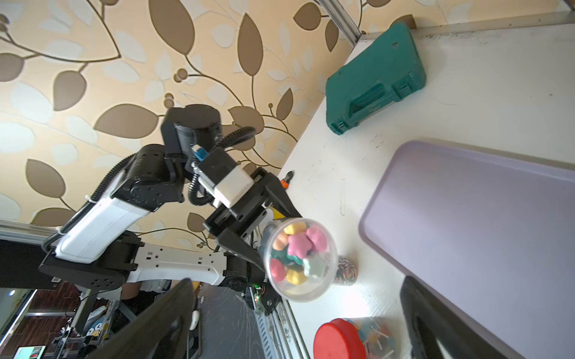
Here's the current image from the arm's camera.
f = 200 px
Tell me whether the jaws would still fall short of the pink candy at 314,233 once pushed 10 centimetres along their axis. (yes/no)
no
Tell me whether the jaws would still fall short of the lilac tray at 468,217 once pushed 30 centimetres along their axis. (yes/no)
no
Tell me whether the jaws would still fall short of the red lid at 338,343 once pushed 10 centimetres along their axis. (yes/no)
no
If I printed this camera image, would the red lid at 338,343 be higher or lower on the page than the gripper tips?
In the camera image, the red lid at 338,343 appears lower than the gripper tips.
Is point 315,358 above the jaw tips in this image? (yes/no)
No.
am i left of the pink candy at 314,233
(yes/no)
yes
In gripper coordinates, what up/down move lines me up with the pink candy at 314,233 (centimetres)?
In the gripper frame, the vertical correction needed to align with the pink candy at 314,233 is 3.4 centimetres down.
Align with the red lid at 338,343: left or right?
Right for the red lid at 338,343.
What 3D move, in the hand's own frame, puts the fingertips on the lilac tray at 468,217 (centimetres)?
Go 26.3 centimetres to the right, 10.1 centimetres down and 18.5 centimetres forward.
